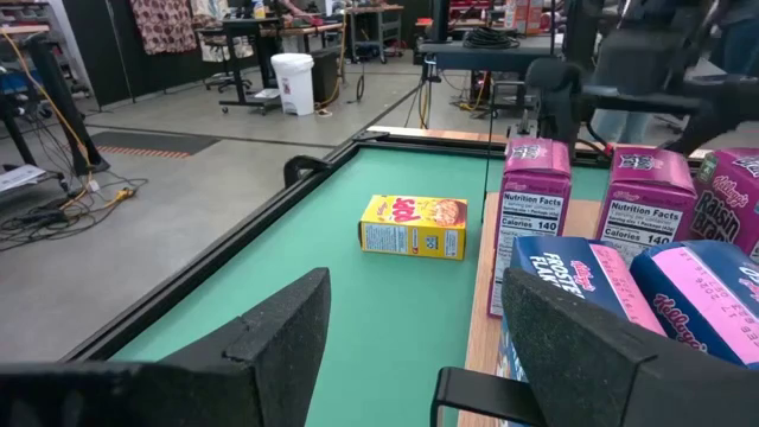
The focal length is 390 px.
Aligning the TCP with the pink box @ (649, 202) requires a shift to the right.
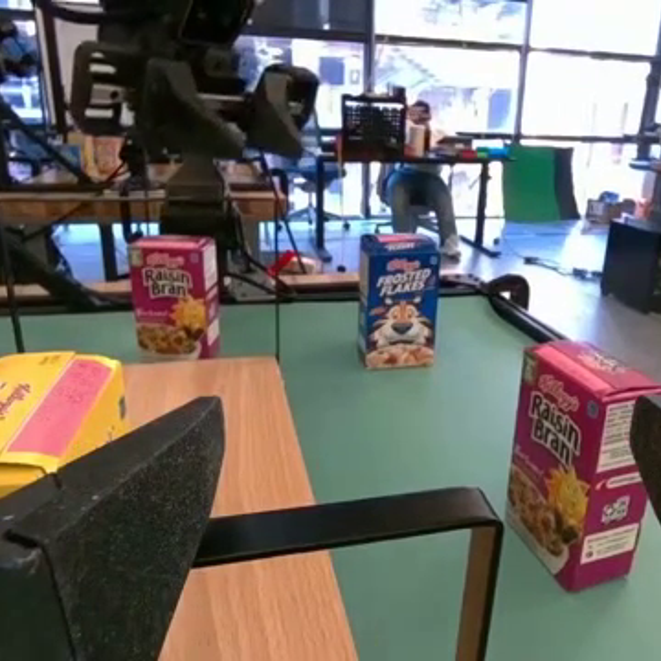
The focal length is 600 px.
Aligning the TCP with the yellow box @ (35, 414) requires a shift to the left.
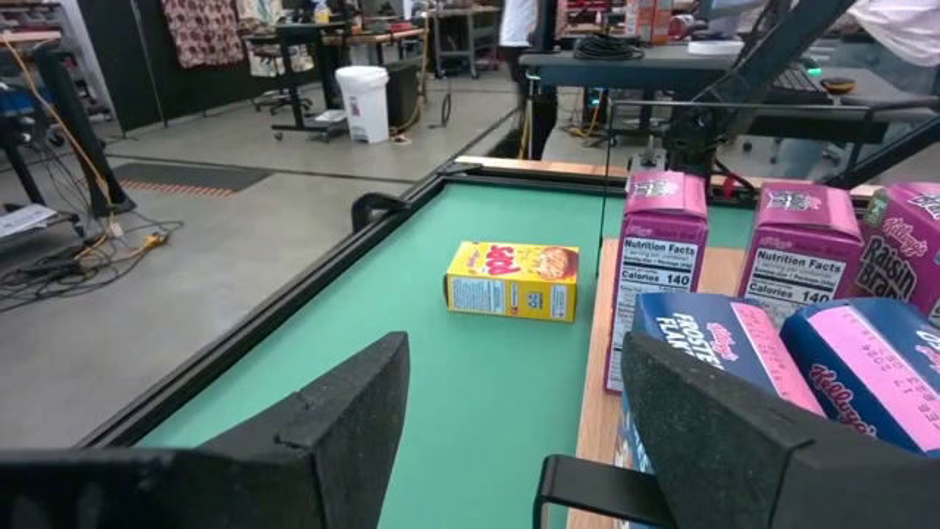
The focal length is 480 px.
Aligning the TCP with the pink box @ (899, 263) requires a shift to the right.
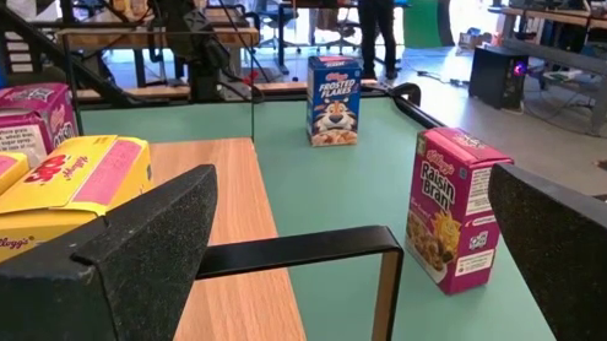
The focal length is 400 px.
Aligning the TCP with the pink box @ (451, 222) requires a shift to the right.
